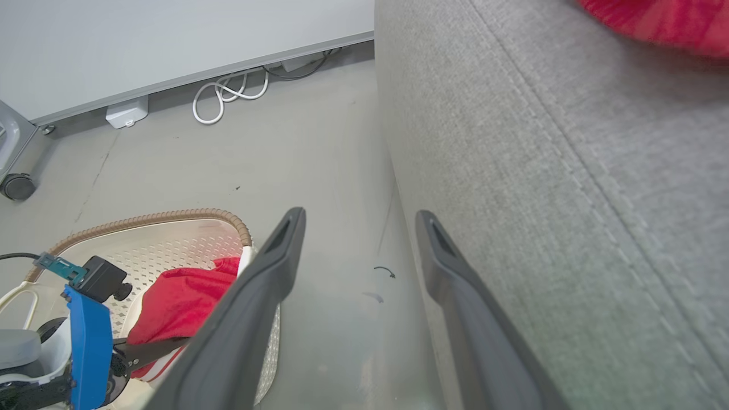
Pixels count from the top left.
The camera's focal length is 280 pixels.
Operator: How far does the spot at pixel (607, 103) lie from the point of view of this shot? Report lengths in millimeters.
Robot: approx. 90 millimeters
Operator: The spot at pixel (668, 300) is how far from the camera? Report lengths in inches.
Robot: approx. 2.7 inches
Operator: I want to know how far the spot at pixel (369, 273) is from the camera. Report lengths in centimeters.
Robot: approx. 41.4 centimeters
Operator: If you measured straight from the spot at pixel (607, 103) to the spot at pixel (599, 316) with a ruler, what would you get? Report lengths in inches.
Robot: approx. 2.7 inches
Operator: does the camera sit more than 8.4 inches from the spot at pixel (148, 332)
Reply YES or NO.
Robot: YES
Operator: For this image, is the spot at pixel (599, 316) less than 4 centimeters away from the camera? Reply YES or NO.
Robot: NO
